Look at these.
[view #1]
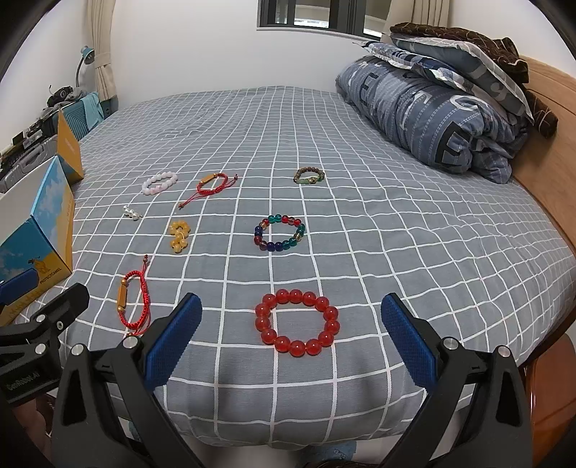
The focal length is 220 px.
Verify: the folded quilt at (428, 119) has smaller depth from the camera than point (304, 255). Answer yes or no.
no
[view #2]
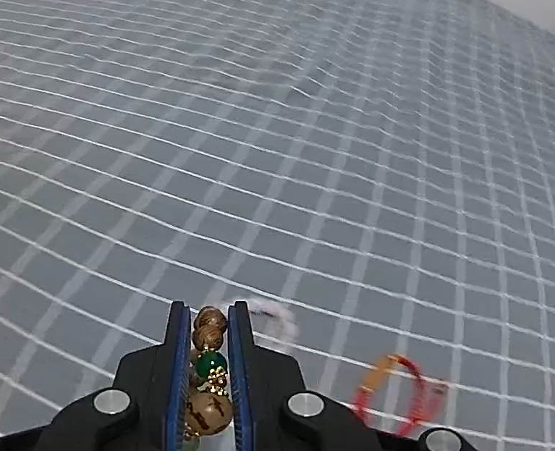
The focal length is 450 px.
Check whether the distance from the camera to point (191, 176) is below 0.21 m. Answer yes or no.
no
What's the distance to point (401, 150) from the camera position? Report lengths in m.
I'd estimate 0.530 m.
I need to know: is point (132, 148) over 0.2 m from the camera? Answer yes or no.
yes
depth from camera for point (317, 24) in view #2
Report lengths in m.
It's about 0.756 m away.
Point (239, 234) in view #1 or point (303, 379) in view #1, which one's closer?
Point (303, 379) in view #1 is closest.
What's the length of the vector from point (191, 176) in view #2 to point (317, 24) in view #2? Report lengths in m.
Close to 0.487 m.
